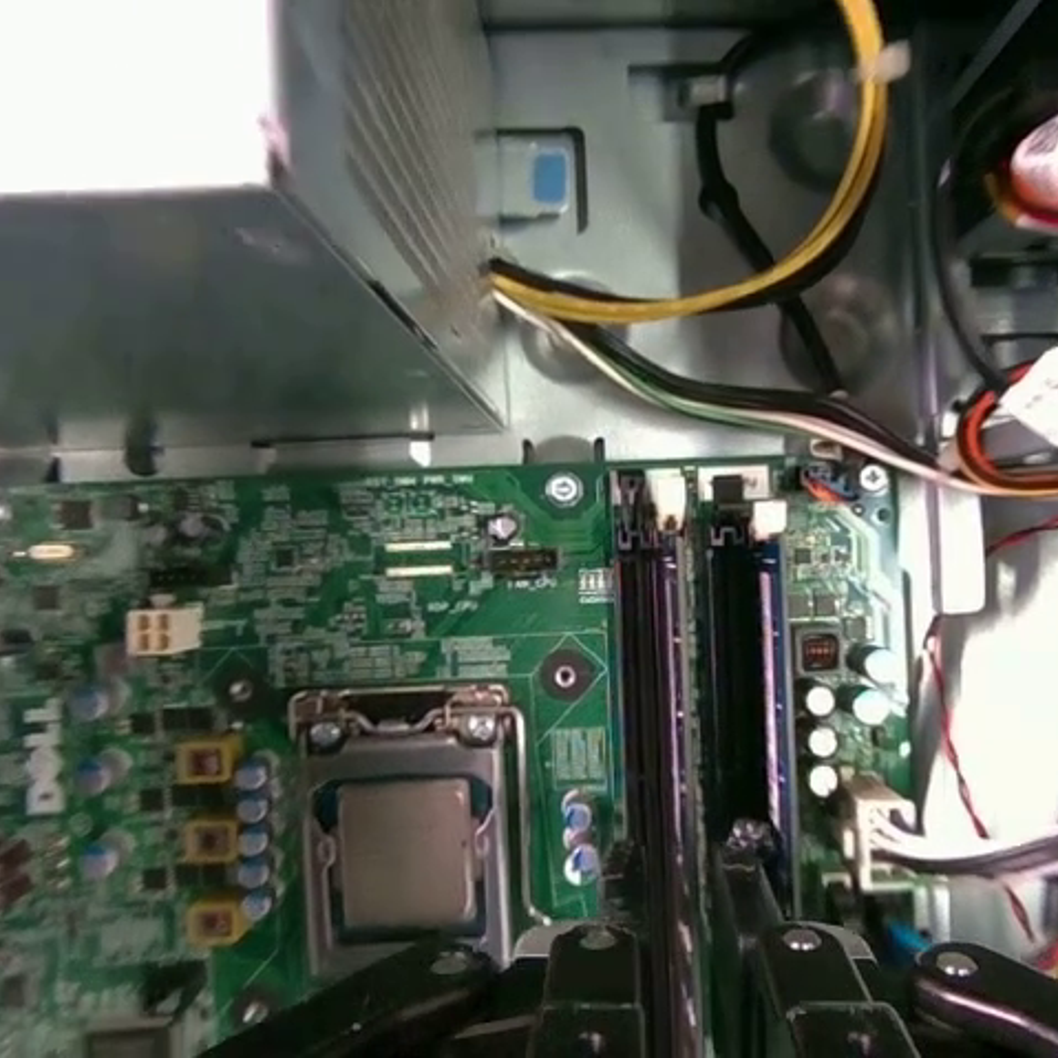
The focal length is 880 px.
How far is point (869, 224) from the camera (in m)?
0.22
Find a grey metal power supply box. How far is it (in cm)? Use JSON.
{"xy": [166, 288], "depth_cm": 8.6}
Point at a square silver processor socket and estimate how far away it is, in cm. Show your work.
Location: (400, 849)
Edge pixels: (405, 780), (405, 930)
Apparent size = 930 - 780 = 150 px
True size ~ 3.4 cm
Depth = focal length * true size / apparent size = 880 * 3.4 / 150 = 19.9 cm
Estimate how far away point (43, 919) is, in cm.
20.0
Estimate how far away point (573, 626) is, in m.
0.20
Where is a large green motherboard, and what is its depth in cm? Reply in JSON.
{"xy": [431, 595], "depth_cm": 20.4}
